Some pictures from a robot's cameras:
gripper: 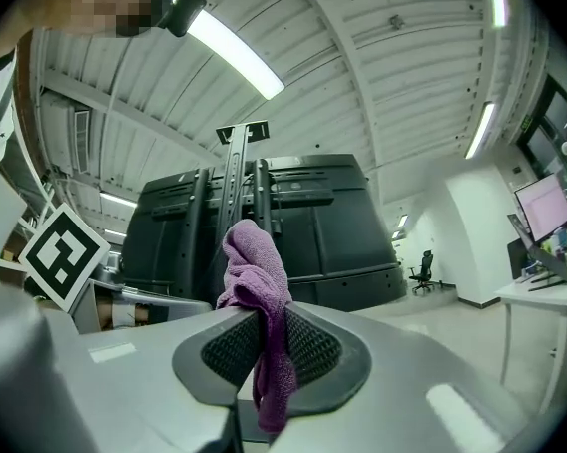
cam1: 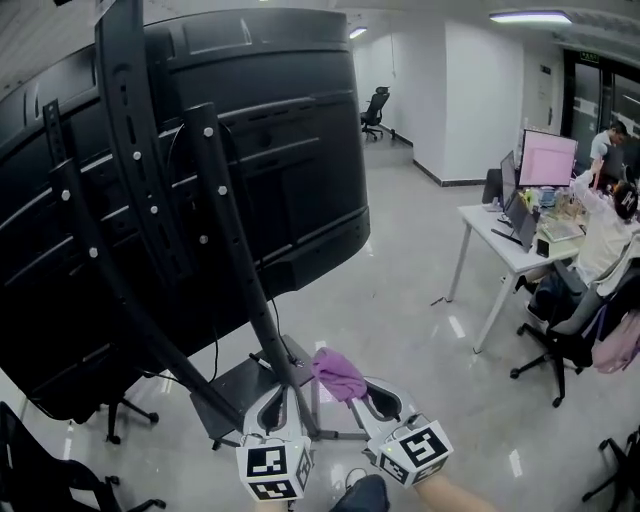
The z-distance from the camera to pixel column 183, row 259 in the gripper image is 0.34 m.
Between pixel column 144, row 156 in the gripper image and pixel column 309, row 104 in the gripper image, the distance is 2.41 m.
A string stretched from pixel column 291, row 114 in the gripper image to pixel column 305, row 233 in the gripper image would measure 1.70 m.
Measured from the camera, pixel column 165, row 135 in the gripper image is 1.30 m away.
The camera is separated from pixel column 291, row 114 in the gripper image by 1.54 m.
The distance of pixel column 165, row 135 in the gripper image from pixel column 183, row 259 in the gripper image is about 1.87 m.
